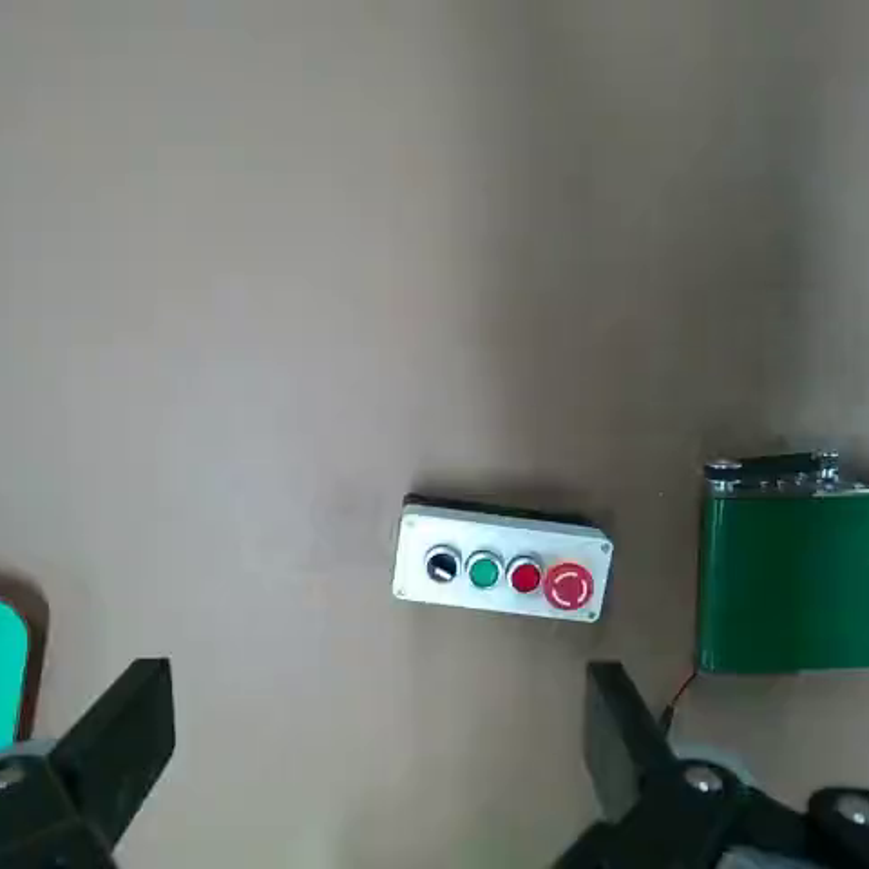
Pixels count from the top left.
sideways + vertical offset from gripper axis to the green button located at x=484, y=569 To center the green button located at x=484, y=569 on the tool axis, the gripper moves 5.1 centimetres to the right and 9.7 centimetres down.
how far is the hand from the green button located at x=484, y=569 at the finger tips The green button located at x=484, y=569 is located 40.3 centimetres from the end effector's fingertips.
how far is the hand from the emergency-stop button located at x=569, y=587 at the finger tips The emergency-stop button located at x=569, y=587 is located 41.3 centimetres from the end effector's fingertips.
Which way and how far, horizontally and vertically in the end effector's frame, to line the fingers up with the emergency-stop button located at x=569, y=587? Aligning the claw with the emergency-stop button located at x=569, y=587 in gripper coordinates takes 11.7 centimetres to the right and 10.9 centimetres down.
